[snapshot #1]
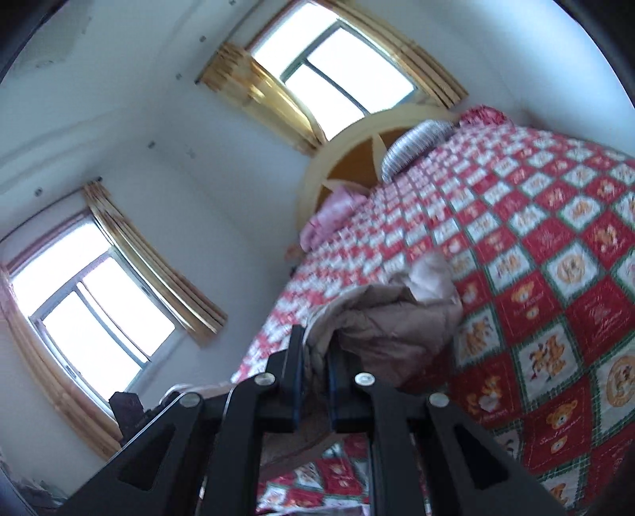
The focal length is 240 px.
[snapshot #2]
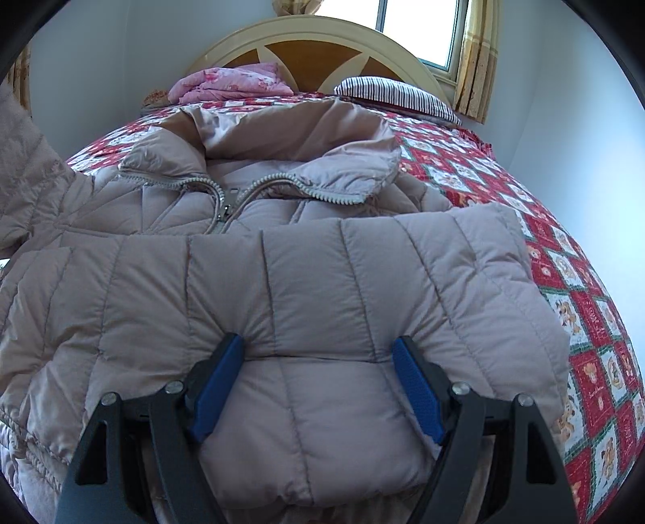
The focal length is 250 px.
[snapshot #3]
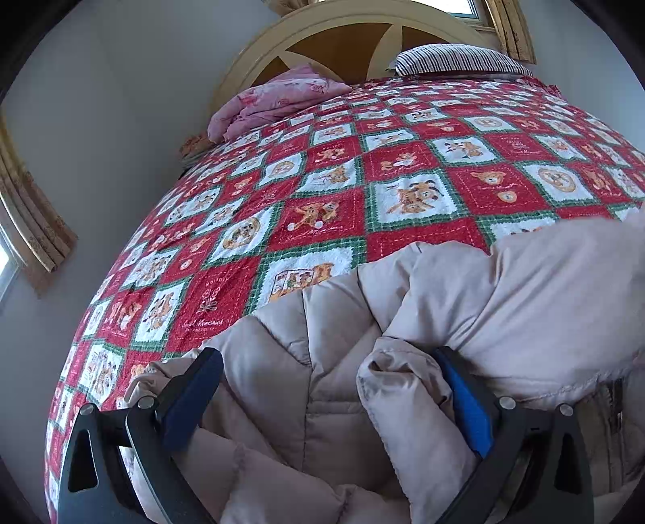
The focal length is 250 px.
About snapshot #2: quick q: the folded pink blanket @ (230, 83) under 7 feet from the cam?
yes
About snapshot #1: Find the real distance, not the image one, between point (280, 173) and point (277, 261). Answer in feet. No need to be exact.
That's roughly 3 feet.
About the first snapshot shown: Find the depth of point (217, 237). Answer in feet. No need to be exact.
The camera is 8 feet from point (217, 237).
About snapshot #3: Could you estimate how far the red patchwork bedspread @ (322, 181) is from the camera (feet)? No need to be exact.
Looks like 1 foot.
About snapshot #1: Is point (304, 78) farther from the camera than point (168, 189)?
no
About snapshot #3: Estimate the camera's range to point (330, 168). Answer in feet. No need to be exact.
That's 1 foot.
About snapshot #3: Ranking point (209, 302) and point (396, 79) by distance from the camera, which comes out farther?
I think point (396, 79).
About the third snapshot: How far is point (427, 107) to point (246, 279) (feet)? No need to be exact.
approx 2 feet
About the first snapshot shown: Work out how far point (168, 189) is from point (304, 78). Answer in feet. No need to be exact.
They're about 6 feet apart.
